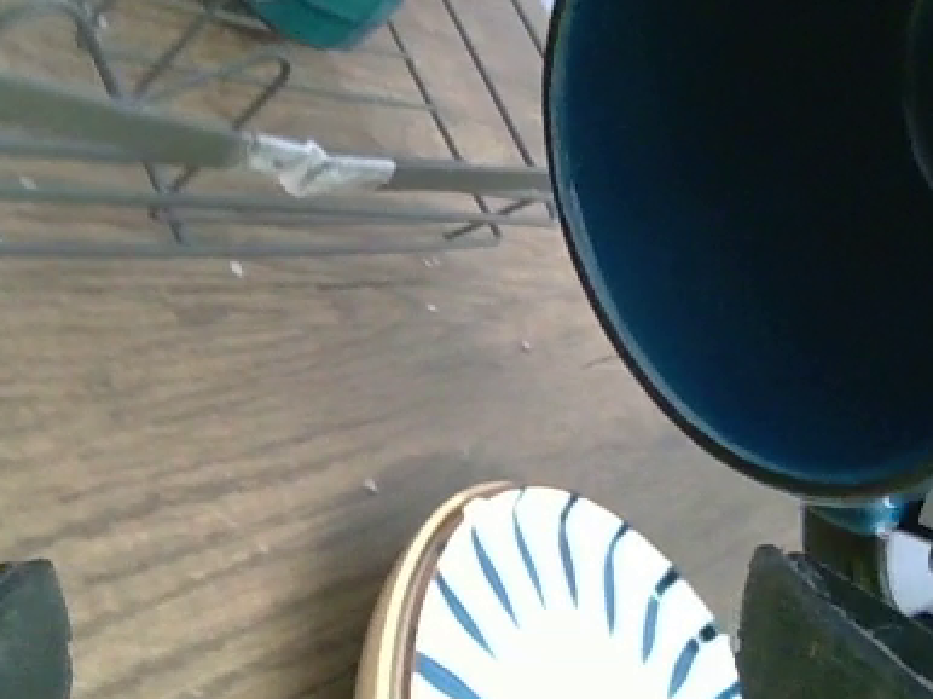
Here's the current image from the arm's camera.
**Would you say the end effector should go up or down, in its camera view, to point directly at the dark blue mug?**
up

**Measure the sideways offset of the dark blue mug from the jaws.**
right by 8.1 cm

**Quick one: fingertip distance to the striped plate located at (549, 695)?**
approx. 22.9 cm

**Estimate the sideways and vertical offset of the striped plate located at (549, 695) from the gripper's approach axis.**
right by 4.7 cm / down by 17.4 cm

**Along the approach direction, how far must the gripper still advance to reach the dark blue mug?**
approx. 9.4 cm

